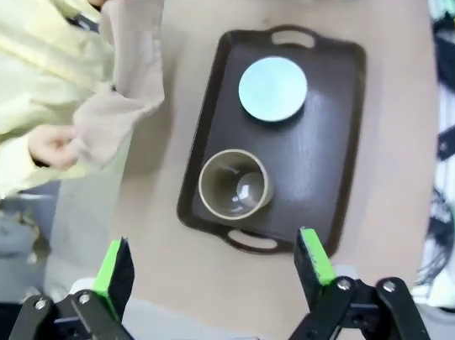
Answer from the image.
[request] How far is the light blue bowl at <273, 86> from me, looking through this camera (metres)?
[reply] ~0.491 metres
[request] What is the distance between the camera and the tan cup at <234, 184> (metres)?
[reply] ~0.505 metres
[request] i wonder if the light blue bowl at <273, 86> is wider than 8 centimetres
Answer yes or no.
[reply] Yes
